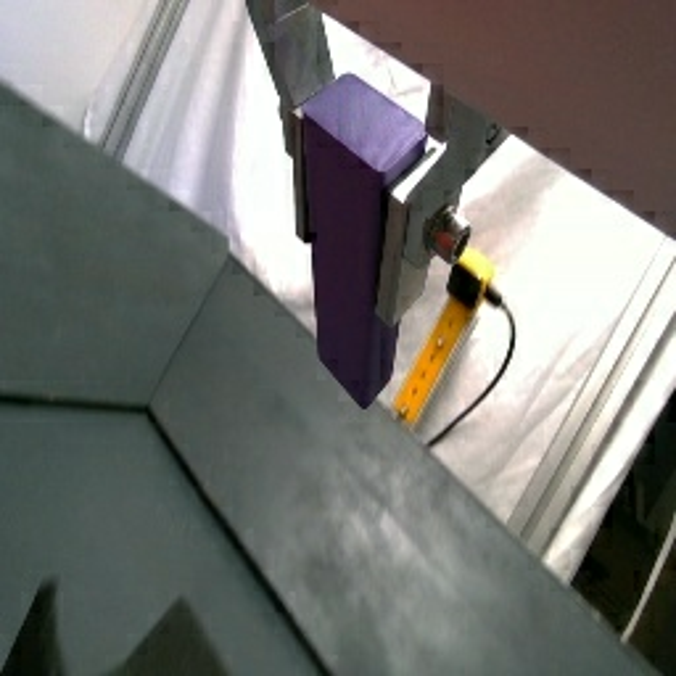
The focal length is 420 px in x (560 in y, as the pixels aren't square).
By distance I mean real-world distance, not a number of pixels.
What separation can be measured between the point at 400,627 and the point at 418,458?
0.451ft

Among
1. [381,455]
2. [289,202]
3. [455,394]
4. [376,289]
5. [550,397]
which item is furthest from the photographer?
[289,202]

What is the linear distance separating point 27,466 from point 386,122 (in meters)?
0.328

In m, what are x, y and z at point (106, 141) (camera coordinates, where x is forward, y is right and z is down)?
(0.843, -0.459, -0.308)

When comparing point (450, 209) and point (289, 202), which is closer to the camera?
point (450, 209)

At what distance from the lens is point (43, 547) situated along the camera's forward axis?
0.267 meters

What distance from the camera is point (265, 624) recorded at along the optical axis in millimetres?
344

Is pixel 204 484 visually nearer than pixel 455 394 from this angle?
Yes

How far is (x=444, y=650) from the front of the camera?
1.163 feet

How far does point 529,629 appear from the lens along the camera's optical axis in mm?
370

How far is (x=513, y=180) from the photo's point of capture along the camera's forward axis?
562mm

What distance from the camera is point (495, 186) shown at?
56.8 cm

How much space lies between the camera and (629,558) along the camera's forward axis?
9.502 ft

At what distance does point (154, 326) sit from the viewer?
1.559 feet

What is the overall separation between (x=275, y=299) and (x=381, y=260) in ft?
1.491

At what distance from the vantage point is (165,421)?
0.449 m

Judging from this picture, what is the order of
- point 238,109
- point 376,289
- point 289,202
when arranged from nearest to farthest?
point 376,289 < point 289,202 < point 238,109

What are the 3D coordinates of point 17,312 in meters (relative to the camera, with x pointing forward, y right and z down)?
(0.346, -0.265, -0.018)

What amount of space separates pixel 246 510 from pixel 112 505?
12.2 centimetres

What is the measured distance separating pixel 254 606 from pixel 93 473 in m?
0.159

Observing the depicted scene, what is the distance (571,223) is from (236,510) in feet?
1.606

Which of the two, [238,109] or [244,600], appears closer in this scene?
[244,600]

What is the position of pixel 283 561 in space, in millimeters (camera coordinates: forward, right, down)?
(381, -43, 153)
